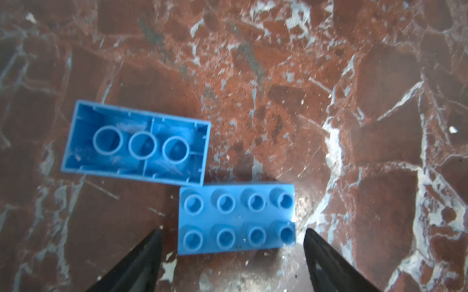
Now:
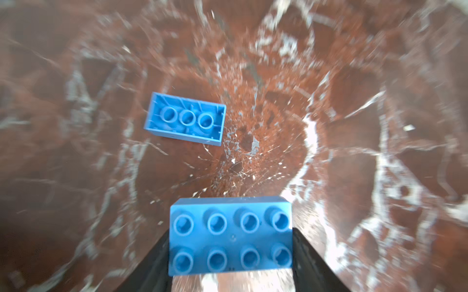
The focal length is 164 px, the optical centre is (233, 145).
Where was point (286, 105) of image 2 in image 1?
[298, 106]
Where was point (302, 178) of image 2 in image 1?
[324, 212]
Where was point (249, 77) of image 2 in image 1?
[244, 65]
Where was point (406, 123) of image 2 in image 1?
[448, 124]
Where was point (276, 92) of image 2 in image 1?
[284, 87]
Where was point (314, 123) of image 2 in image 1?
[337, 130]
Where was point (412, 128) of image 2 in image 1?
[456, 130]
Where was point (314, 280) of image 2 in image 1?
on the gripper
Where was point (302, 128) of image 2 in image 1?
[321, 140]
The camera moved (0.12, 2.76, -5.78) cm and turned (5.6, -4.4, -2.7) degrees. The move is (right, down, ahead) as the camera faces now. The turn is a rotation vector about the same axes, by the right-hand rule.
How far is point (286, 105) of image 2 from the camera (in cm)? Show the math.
Same point in image 1: (298, 106)
Lens distortion: small
Without the rotation = (298, 106) rotated by (-5.6, 4.4, 2.7) degrees = (313, 125)
Parallax in x = 313 − 286 = 27 px
Pixels from centre = 313 − 233 = 80 px
Depth = (focal length × move right − pixels from centre × move ahead) ÷ parallax = (164 × 0.12 − 80 × (-5.78)) ÷ 27 = (19.68 − (-462.4)) ÷ 27 = 482.08 ÷ 27 = 17.9 cm
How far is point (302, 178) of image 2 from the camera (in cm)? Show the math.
Same point in image 1: (324, 212)
Lens distortion: small
Without the rotation = (324, 212) rotated by (-5.6, 4.4, 2.7) degrees = (342, 240)
Parallax in y = 240 − 178 = 62 px
Pixels from centre = 240 − 145 = 95 px
Depth = (focal length × move down − pixels from centre × move ahead) ÷ parallax = (164 × 2.76 − 95 × (-5.78)) ÷ 62 = (452.64 − (-549.1)) ÷ 62 = 1001.74 ÷ 62 = 16.2 cm
